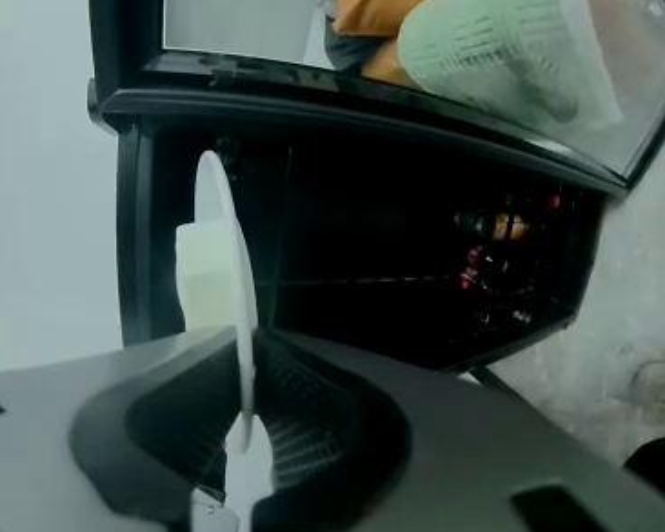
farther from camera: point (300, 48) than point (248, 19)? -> yes
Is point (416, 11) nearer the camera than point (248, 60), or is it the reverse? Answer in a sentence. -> That's point (248, 60).
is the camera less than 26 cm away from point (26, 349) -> no
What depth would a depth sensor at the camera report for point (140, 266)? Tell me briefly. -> Somewhere near 22 cm.
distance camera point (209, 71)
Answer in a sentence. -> The depth is 14 cm.
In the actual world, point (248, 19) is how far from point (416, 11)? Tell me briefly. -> Looks like 49 cm.
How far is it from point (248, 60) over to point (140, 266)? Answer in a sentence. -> My estimate is 20 cm.
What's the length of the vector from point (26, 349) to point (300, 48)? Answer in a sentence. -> I get 115 cm.
